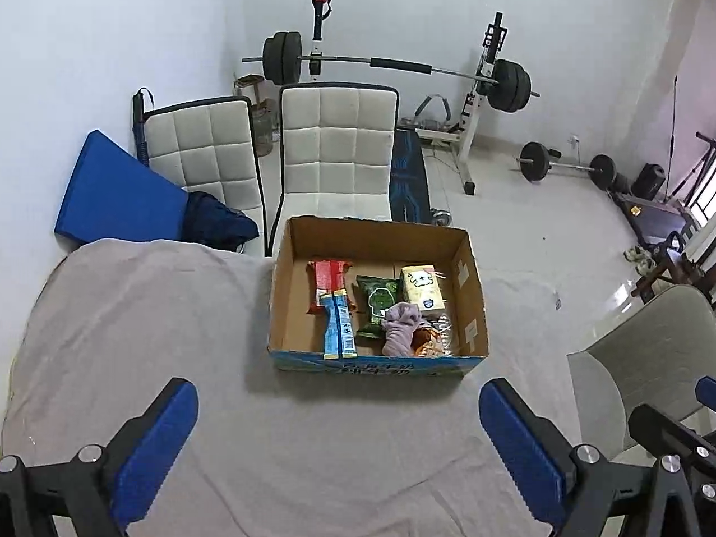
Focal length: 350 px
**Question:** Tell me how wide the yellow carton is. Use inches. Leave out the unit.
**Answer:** 2.7

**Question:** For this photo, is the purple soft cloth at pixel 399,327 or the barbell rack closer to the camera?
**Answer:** purple soft cloth

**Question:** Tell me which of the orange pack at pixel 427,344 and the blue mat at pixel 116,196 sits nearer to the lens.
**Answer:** orange pack

